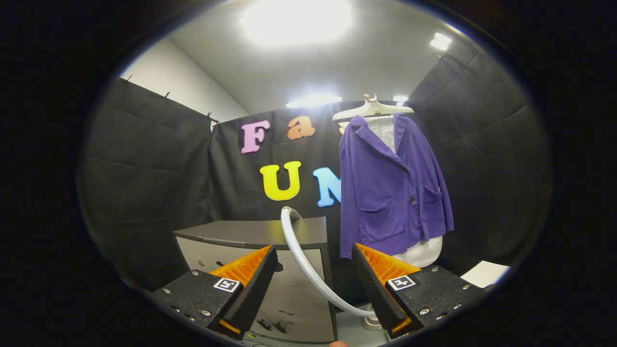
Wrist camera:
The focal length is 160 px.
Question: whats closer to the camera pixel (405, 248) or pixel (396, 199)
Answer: Pixel (405, 248)

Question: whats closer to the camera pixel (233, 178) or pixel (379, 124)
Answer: Pixel (379, 124)

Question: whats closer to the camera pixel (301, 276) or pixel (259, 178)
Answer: Pixel (301, 276)

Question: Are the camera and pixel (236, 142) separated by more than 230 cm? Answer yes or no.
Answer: No

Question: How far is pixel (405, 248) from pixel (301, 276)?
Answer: About 32.3 cm

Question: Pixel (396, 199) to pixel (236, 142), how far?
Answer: About 123.7 cm

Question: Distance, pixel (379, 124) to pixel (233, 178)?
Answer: About 106.3 cm

